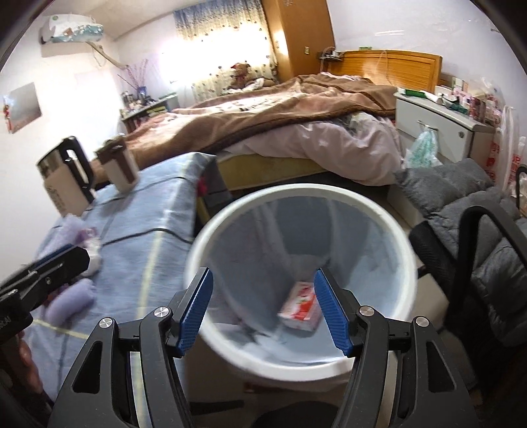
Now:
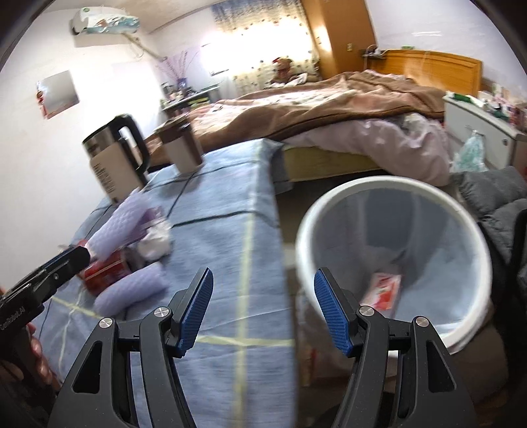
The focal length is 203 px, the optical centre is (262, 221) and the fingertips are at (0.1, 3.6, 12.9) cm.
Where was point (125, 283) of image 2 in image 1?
[65, 296]
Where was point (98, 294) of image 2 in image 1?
[48, 307]
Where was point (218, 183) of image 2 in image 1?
[144, 201]
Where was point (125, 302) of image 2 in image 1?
[66, 313]
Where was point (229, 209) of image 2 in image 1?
[146, 227]
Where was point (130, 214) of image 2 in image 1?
[65, 236]
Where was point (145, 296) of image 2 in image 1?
[79, 308]
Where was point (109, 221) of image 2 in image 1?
[53, 243]
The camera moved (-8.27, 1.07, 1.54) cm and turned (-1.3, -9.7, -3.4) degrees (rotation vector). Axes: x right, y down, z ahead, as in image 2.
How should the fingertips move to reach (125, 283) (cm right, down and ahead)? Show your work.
In image 1: (65, 296)
Lens distortion: too large to triangulate
Depth ≈ 18.8 cm
Right of the camera ≈ -15.9 cm
Down from the camera ≈ 7.2 cm
Offset = (right, down, depth) - fingertips = (-15.9, 7.2, 18.8) - (0.1, 3.6, 12.9) = (-16.0, 3.6, 5.9) cm
Would the fingertips close on that exact spot? no
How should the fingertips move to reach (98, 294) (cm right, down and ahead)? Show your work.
In image 1: (48, 307)
Lens distortion: too large to triangulate
Depth ≈ 19.8 cm
Right of the camera ≈ -22.6 cm
Down from the camera ≈ 10.1 cm
Offset = (right, down, depth) - fingertips = (-22.6, 10.1, 19.8) - (0.1, 3.6, 12.9) = (-22.7, 6.5, 6.9) cm
Would the fingertips close on that exact spot? no
